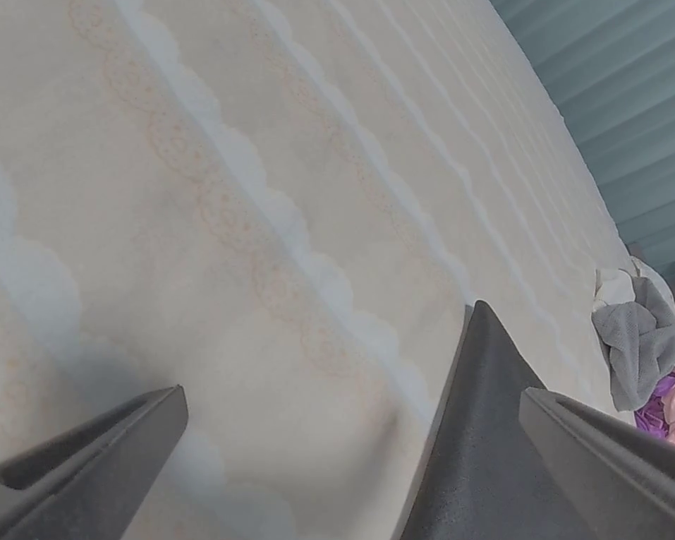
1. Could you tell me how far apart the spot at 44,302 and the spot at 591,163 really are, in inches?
About 66.6 inches.
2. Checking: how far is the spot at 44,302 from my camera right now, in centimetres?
About 7.5 centimetres.
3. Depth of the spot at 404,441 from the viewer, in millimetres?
139 millimetres or so.
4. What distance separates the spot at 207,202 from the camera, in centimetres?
Depth: 11.3 centimetres.
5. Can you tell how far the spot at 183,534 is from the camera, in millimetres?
About 80 millimetres.
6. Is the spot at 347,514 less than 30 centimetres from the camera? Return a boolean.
True
